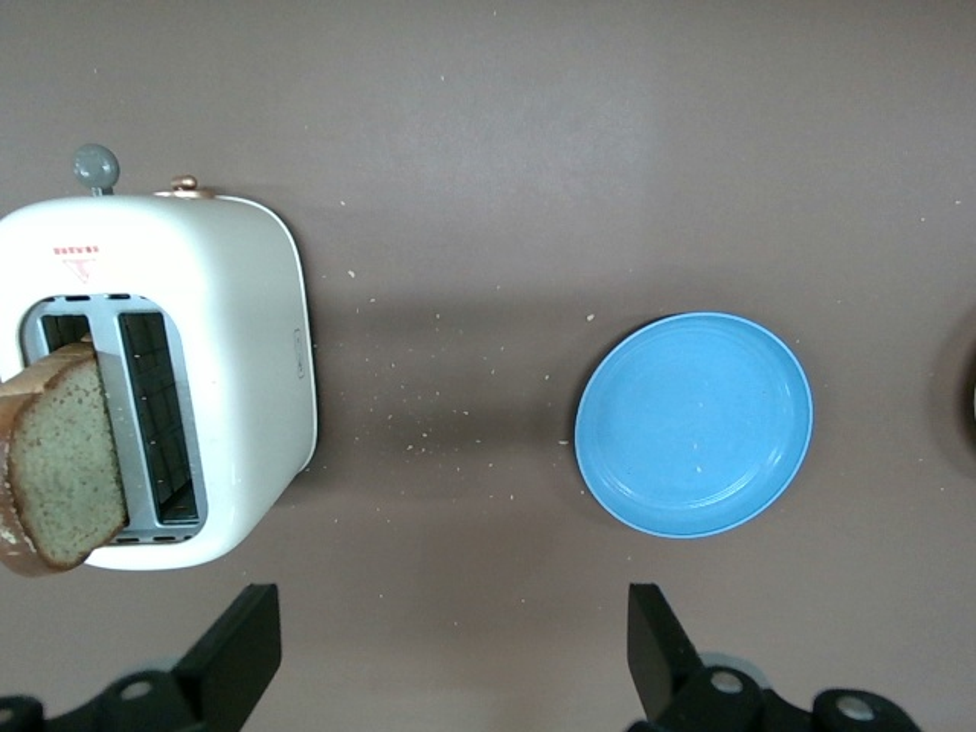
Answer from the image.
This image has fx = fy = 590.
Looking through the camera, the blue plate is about 0.503m away.
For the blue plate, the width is 0.198m.
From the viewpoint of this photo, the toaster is 0.314m away.
